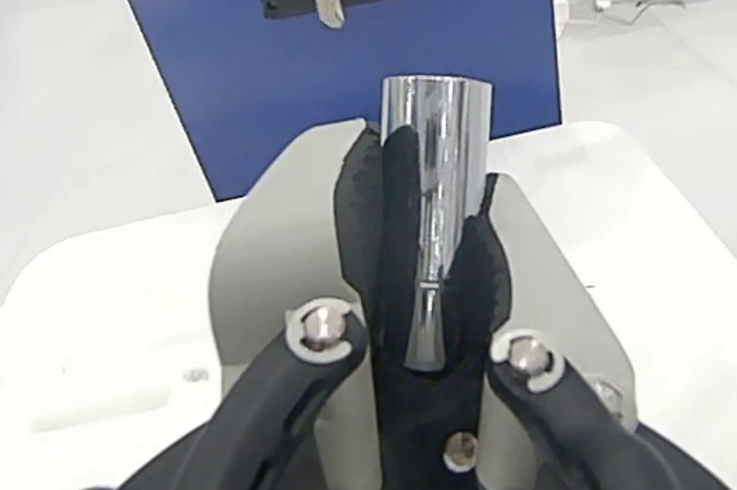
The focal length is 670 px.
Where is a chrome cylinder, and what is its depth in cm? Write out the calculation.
Location: (445, 113)
Opposite edges: (425, 371), (438, 76)
Span in the image = √((438 - 425)² + (371 - 76)²) = 295 px
Real span ≈ 4.9 cm
Distance from the camera = focal length × real span / span in the image = 670 × 4.9 / 295 = 11.1 cm
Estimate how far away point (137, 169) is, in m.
2.033
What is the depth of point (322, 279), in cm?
8.7
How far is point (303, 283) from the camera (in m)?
0.087
